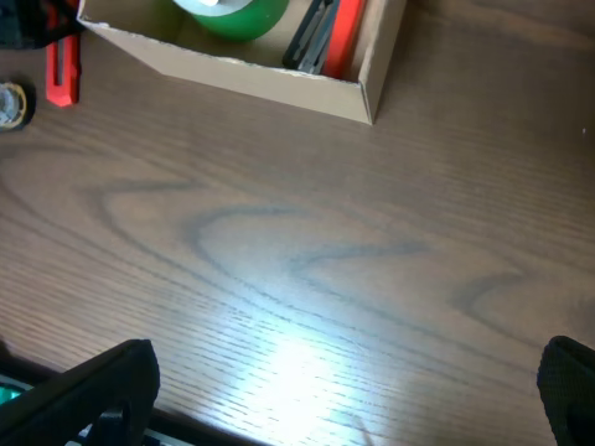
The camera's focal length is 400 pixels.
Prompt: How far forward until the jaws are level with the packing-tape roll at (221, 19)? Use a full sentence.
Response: Ignoring sideways offset, the packing-tape roll at (221, 19) is ahead of the fingertips along the gripper's axis by 258 mm.

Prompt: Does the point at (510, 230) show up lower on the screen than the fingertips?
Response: No.

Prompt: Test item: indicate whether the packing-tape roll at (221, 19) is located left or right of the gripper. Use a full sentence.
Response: Compared with the jaws, the packing-tape roll at (221, 19) is off to the left.

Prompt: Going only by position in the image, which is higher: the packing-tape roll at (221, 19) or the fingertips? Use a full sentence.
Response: In the image, the packing-tape roll at (221, 19) appears higher than the fingertips.

